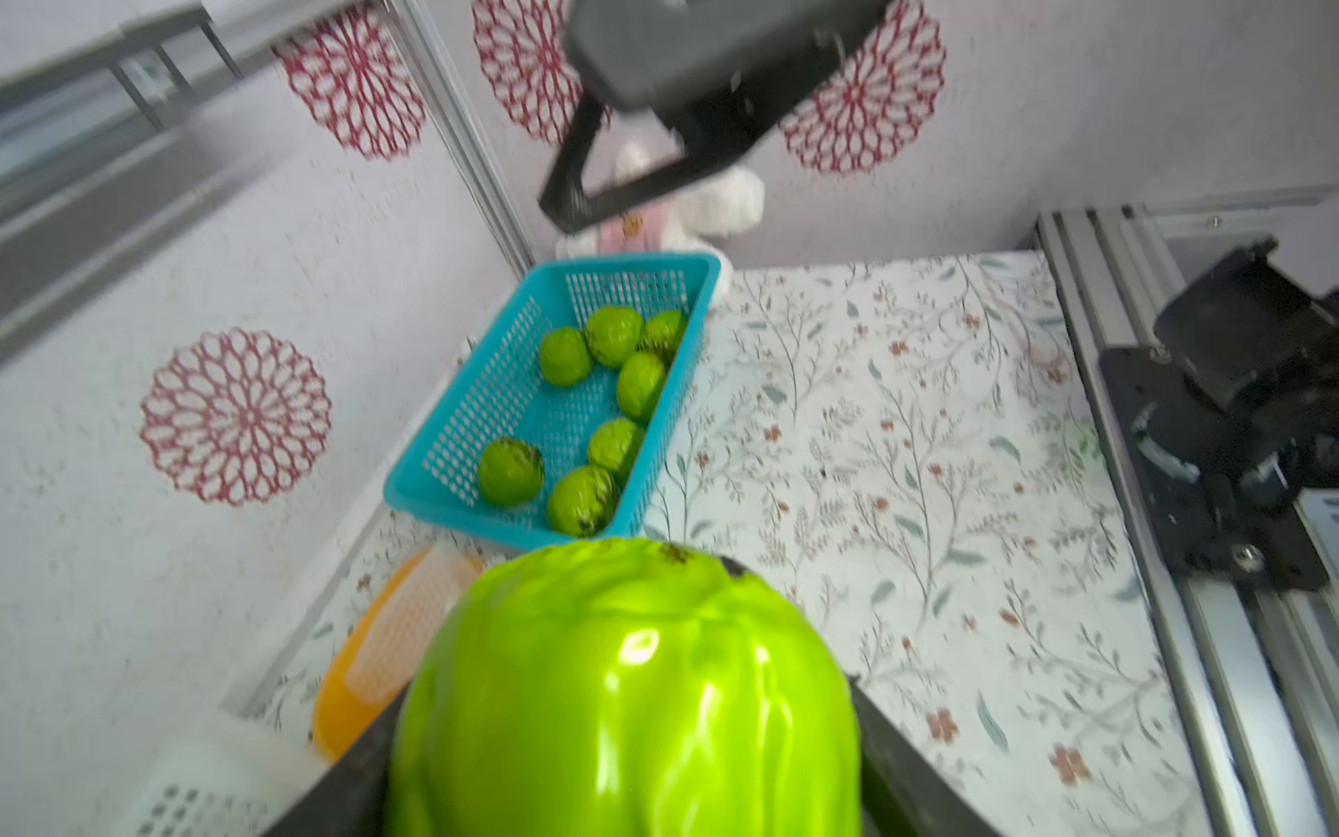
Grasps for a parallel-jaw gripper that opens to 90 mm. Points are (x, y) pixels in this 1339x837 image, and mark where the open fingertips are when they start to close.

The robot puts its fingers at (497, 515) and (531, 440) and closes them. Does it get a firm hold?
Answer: Yes

